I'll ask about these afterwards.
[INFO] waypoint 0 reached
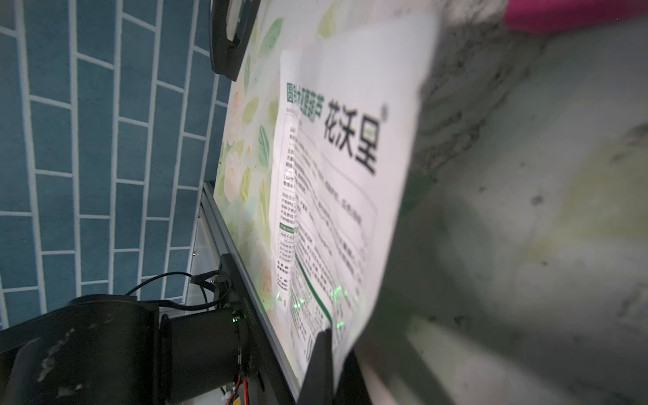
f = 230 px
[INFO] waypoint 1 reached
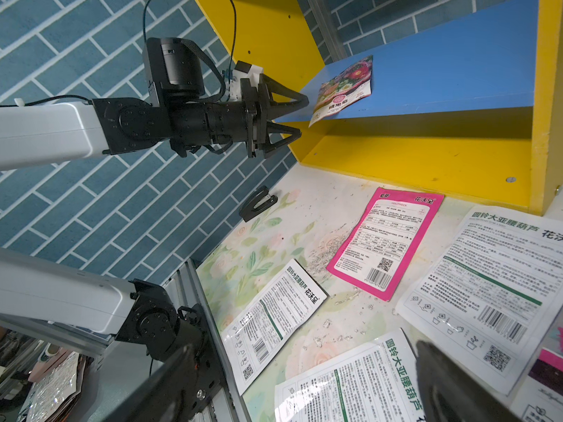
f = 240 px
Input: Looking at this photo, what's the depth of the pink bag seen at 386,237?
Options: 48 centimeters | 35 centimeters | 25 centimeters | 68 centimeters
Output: 35 centimeters
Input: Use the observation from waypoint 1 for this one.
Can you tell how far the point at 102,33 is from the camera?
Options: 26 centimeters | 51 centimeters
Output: 51 centimeters
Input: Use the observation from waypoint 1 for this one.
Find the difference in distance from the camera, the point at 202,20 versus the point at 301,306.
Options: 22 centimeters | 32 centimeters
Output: 22 centimeters
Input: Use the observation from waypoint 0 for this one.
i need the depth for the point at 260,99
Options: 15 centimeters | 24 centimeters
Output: 24 centimeters
